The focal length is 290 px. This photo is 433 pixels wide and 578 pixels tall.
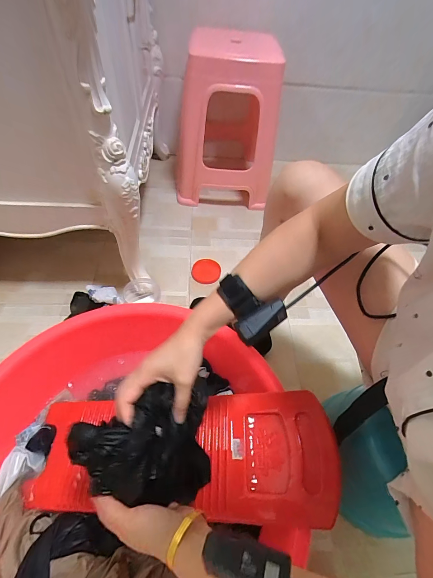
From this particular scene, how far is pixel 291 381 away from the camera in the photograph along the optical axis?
75.5 centimetres

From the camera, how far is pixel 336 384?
76.4 centimetres

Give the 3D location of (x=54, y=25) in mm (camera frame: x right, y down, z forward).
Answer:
(-224, -364, 396)

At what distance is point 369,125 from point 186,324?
1457 mm

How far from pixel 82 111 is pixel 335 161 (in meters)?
1.267

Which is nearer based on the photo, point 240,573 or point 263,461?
point 240,573

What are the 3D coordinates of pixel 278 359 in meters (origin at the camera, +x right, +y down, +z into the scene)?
(0.169, 0.192, 0.778)

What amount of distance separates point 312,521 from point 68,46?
2.558 ft

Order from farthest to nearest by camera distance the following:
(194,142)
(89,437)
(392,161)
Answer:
(194,142) > (89,437) > (392,161)

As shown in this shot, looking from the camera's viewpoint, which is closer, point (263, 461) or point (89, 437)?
point (89, 437)

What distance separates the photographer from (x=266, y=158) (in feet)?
3.440

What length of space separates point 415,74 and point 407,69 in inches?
1.62

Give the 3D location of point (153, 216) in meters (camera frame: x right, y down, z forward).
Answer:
(-0.249, -0.286, 1.131)

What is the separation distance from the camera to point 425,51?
115.8 centimetres

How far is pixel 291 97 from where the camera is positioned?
121.8 centimetres

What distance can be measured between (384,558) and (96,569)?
531mm

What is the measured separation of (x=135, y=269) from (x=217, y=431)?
0.498 meters

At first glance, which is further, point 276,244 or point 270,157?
point 270,157

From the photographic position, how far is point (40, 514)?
19.52 inches

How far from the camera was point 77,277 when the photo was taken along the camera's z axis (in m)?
1.055

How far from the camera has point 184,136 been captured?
3.251 feet

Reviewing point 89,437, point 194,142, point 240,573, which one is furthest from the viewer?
point 194,142

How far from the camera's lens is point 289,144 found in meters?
1.351
